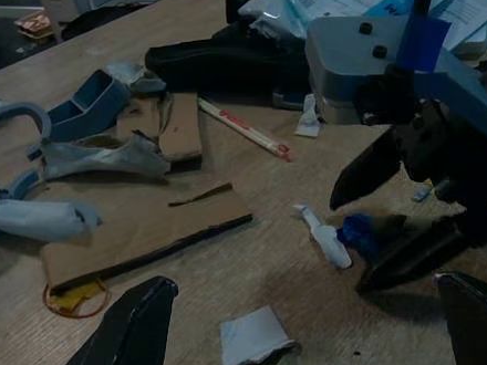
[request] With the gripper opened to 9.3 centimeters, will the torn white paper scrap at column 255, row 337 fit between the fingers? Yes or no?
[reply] yes
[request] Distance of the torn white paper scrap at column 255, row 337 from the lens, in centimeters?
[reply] Close to 25.1 centimeters.
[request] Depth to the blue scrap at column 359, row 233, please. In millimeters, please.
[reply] The camera is 289 millimeters from the blue scrap at column 359, row 233.
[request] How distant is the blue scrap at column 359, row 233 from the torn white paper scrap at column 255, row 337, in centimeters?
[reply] It's about 9.5 centimeters.
